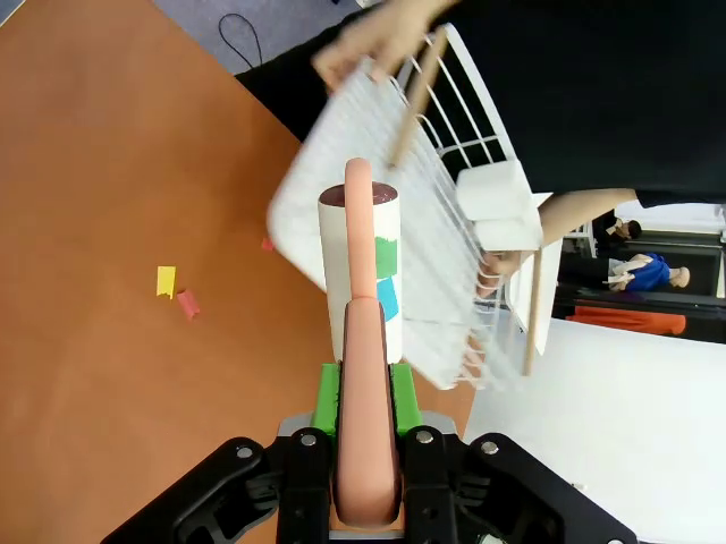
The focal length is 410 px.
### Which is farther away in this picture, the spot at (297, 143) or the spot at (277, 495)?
The spot at (297, 143).

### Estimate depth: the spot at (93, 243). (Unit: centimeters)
32.1 centimetres.

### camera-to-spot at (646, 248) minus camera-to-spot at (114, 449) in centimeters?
367.8 centimetres.

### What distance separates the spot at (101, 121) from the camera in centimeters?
31.3 centimetres.

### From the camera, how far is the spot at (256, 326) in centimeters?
48.1 centimetres.

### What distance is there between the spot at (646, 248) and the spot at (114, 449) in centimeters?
515.1 centimetres.

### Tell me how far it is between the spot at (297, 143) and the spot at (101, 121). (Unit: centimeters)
26.0 centimetres.

